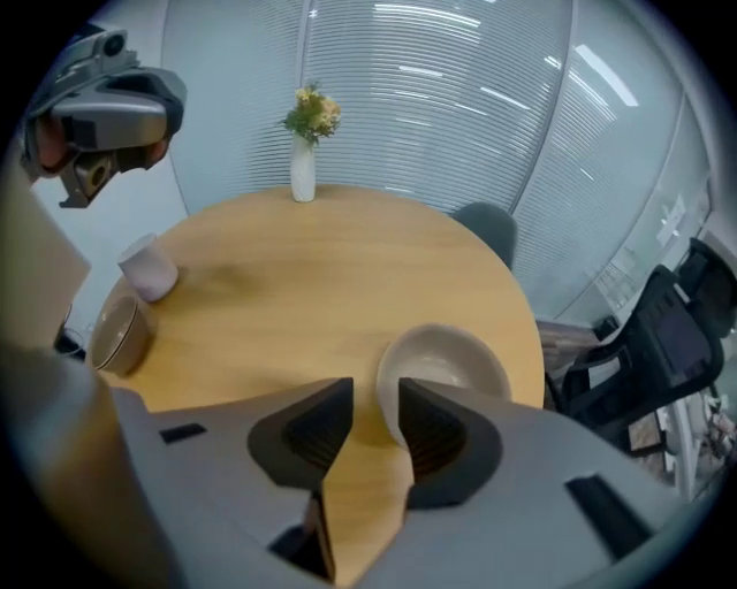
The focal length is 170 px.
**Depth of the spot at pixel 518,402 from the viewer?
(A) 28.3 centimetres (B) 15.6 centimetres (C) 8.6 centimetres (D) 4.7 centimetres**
B

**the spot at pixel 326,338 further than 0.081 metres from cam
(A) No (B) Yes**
B

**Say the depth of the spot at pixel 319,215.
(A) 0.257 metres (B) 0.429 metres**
B

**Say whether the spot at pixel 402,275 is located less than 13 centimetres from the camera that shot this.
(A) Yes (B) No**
B

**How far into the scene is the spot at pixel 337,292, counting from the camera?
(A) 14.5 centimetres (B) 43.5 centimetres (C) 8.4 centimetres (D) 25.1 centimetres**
D

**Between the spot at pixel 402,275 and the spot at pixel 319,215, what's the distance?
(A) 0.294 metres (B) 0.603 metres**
A

